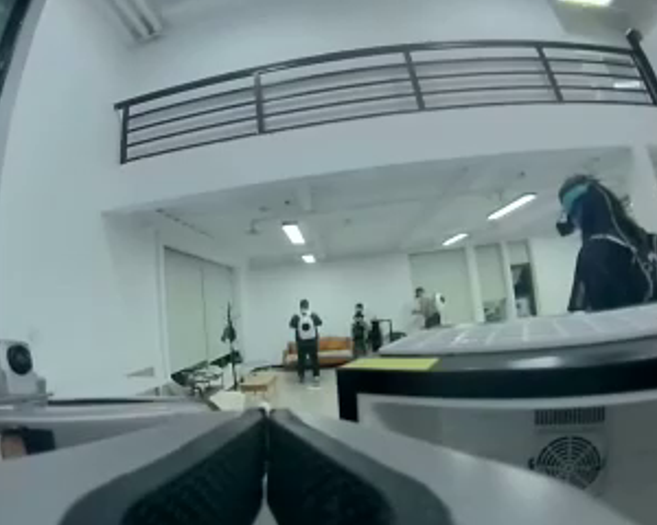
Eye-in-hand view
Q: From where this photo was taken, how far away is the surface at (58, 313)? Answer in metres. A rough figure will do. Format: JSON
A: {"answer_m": 2.2}
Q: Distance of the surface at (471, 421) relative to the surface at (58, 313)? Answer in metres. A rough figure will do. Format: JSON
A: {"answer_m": 3.0}
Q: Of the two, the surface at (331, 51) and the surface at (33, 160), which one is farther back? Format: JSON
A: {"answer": "surface at (331, 51)"}
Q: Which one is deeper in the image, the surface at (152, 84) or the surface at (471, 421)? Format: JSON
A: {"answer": "surface at (152, 84)"}
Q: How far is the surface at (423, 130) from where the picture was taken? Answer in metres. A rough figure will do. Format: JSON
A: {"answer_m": 2.8}
